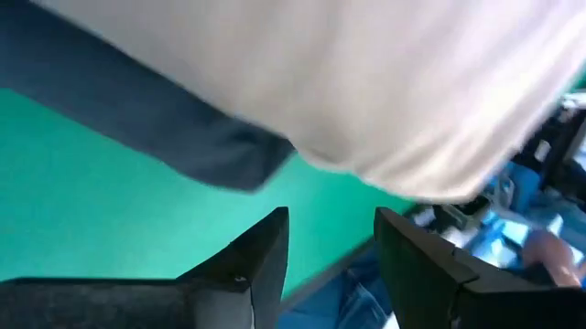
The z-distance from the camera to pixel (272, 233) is 8 centimeters.
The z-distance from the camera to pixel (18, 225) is 13 centimeters.
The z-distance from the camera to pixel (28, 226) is 13 centimeters.
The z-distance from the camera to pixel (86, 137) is 13 centimeters.
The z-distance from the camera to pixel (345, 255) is 31 centimeters.
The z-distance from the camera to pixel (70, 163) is 13 centimeters.
